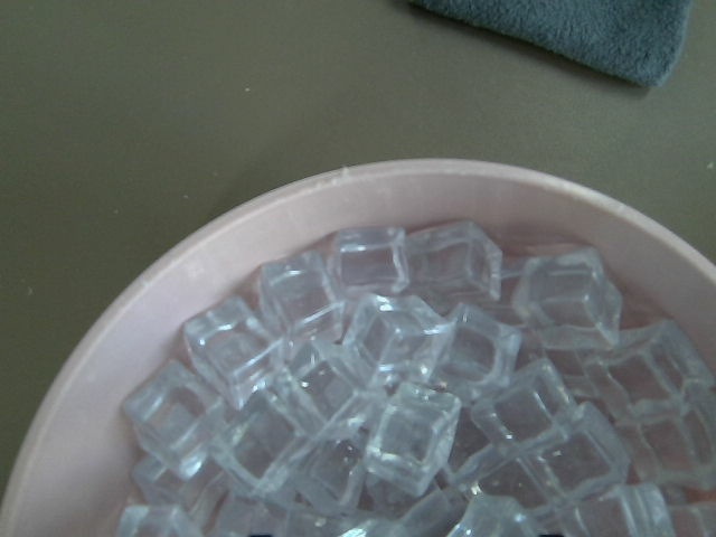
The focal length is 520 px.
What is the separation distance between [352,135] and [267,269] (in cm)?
9.8

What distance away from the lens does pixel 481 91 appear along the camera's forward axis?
23.3 cm

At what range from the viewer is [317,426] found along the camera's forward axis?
0.153m

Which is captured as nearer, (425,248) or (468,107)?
(425,248)

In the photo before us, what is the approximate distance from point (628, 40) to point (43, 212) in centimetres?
26.1

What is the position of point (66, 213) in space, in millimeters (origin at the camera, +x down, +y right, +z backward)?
(-23, -123, -218)

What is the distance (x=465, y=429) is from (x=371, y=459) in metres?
0.031

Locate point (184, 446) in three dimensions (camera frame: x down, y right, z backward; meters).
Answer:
(0.050, -0.049, -0.145)

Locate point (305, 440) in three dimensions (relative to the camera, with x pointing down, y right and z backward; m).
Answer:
(0.051, -0.016, -0.153)

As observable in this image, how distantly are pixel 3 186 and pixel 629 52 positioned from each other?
0.896ft

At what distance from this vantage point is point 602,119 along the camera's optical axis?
0.234 metres

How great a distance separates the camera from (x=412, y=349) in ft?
0.509

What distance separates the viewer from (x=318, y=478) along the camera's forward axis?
155mm

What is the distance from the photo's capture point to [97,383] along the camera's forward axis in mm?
125

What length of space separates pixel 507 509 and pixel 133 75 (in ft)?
0.734

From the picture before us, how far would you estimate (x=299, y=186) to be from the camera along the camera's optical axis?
0.122 m

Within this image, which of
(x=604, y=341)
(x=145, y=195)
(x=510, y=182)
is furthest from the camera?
(x=145, y=195)

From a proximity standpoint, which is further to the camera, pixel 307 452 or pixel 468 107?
pixel 468 107

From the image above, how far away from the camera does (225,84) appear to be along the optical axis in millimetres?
227

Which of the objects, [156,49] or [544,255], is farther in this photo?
[156,49]

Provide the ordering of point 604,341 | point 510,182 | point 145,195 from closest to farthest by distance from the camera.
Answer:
point 510,182 → point 604,341 → point 145,195

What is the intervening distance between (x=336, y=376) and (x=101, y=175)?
0.142m

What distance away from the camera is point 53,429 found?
116mm
